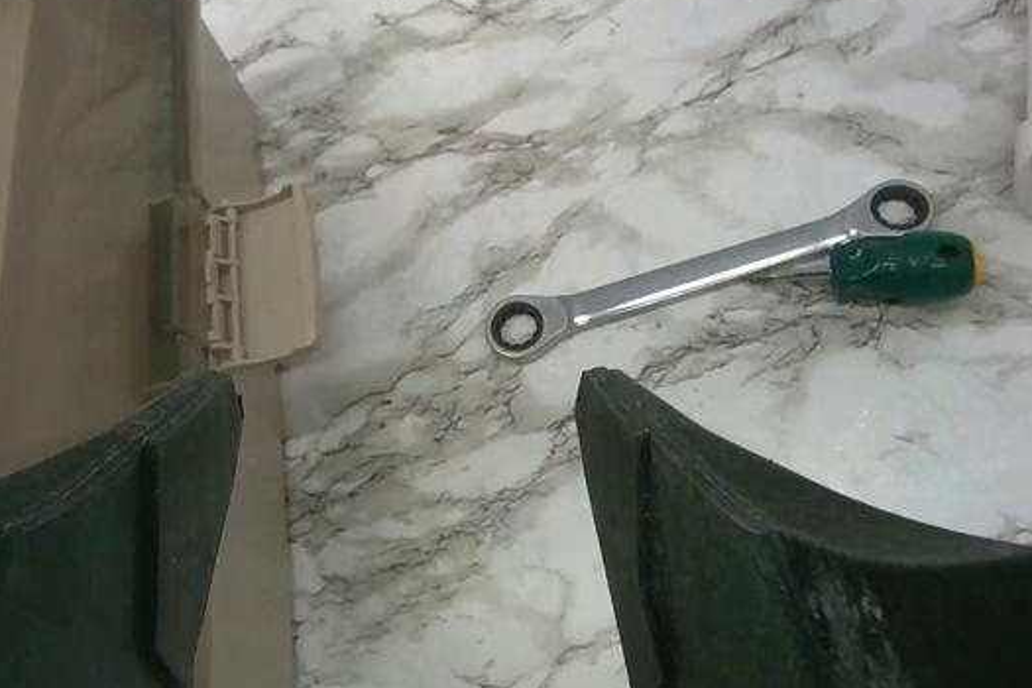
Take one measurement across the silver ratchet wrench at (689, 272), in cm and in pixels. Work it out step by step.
Real size: about 23.2 cm
Endpoints: (489, 339), (927, 193)
Apparent size = sqrt((927 - 489)^2 + (339 - 193)^2) = 462 px
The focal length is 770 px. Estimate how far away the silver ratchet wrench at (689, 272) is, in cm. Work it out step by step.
Distance = focal length * real size / apparent size = 770 * 23.2 / 462 = 38.7 cm
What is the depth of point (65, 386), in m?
0.284
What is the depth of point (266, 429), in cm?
41.4
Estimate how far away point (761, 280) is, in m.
0.395
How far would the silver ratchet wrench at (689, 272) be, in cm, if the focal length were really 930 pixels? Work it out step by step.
Distance = focal length * real size / apparent size = 930 * 23.2 / 462 = 46.7 cm
